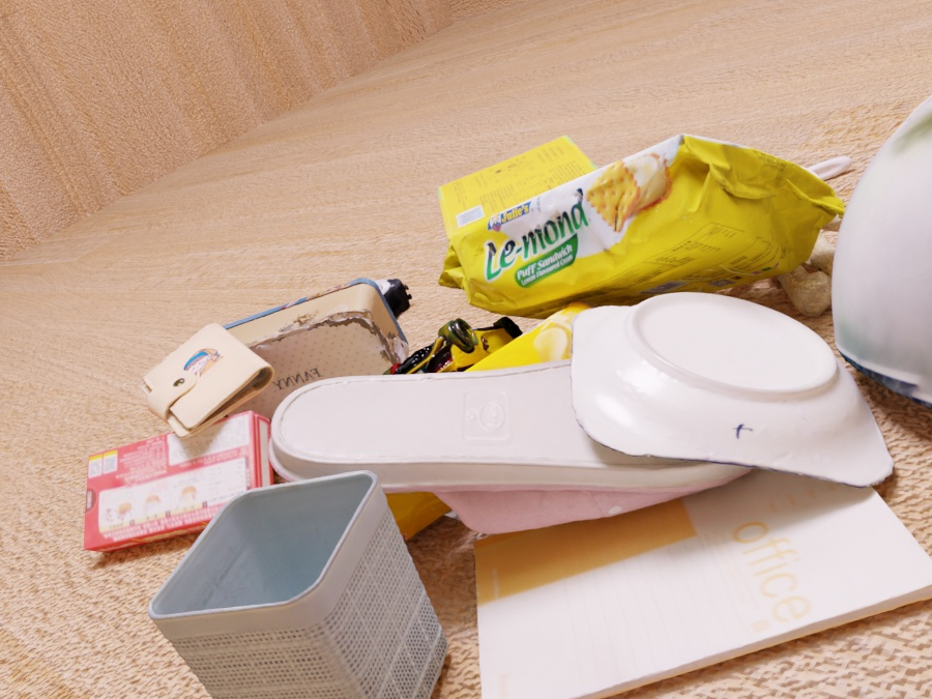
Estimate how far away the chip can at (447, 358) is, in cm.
60.5
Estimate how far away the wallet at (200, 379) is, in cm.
73.0
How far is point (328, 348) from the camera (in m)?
0.775
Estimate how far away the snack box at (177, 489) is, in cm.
70.5
